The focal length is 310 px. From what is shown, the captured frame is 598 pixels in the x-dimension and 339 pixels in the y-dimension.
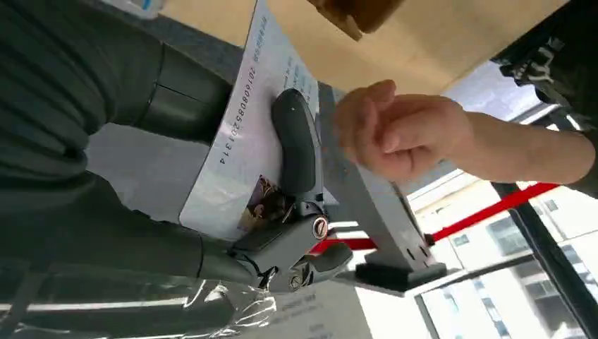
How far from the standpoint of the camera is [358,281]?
3.294 ft

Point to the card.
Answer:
(244, 152)
